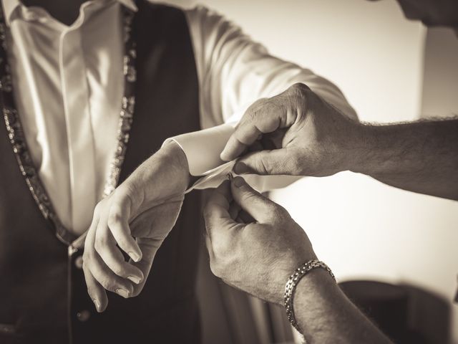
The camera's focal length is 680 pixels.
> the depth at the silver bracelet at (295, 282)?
Approximately 63.4 centimeters.
